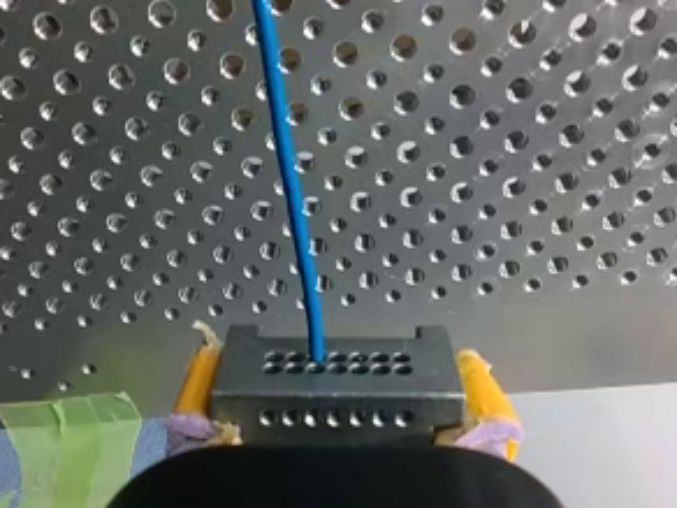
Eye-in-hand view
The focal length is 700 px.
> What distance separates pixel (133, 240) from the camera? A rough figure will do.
29 cm
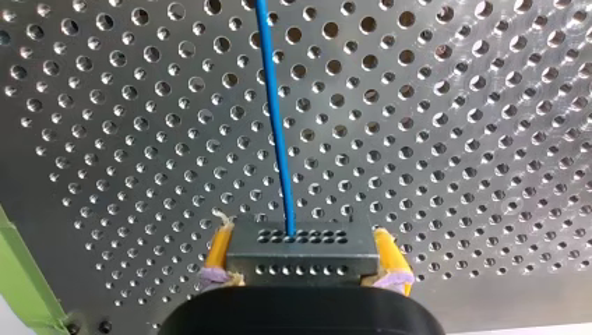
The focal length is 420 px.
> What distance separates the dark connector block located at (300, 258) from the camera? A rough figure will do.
12 cm
